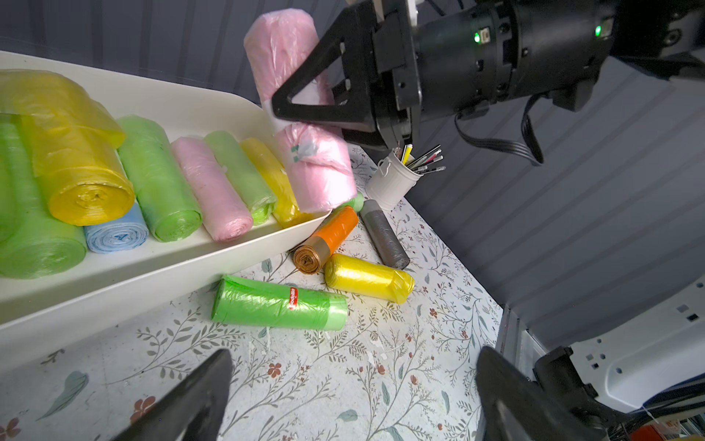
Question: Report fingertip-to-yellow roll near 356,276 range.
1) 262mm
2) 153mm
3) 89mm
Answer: 1)

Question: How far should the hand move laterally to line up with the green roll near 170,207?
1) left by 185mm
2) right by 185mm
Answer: 1)

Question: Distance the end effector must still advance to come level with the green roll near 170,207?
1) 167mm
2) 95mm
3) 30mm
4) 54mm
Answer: 1)

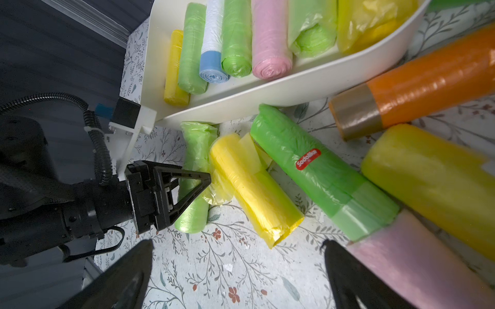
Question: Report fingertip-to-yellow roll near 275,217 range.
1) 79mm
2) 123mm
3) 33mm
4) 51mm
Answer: 1)

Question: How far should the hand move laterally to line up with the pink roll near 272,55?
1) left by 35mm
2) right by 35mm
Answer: 2)

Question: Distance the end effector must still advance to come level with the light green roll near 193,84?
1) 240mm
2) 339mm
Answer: 1)

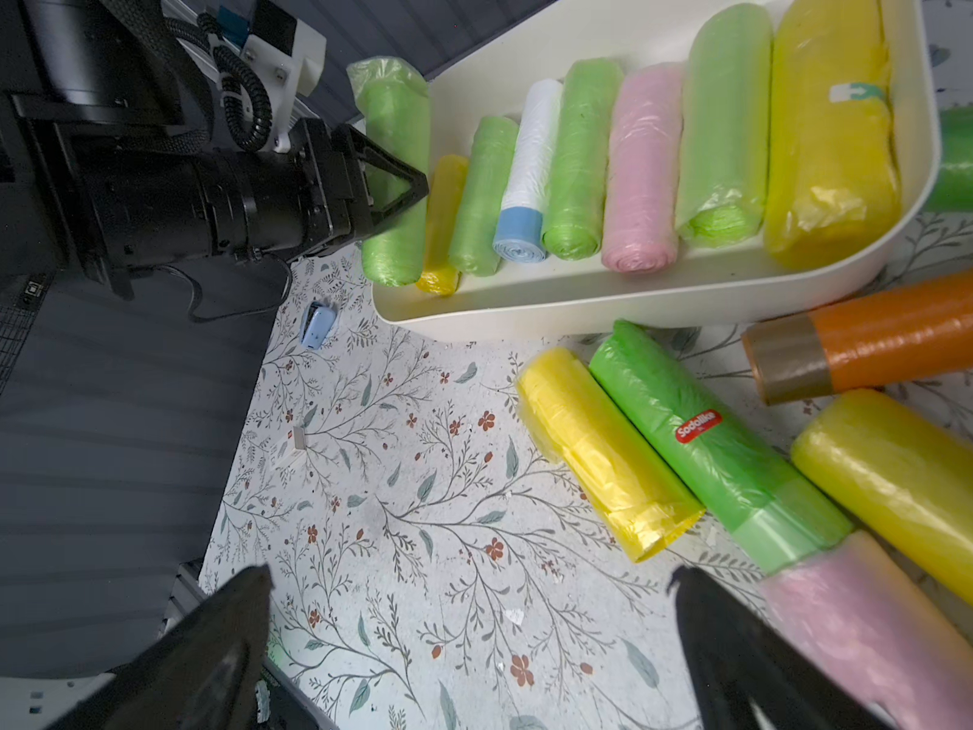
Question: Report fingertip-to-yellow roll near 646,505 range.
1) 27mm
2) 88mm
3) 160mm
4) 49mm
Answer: 3)

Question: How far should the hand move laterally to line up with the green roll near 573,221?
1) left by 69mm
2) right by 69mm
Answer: 2)

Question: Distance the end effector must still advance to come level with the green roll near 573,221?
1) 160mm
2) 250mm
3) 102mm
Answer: 2)

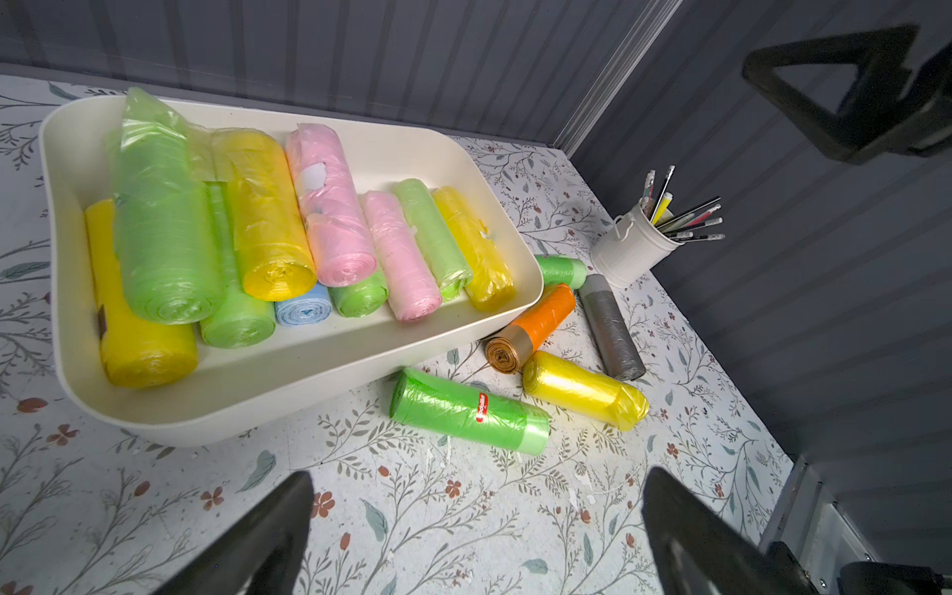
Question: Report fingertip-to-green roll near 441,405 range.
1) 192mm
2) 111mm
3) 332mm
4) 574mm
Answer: 1)

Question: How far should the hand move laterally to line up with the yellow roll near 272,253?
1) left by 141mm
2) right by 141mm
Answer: 1)

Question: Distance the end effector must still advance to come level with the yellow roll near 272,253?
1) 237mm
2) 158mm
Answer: 2)

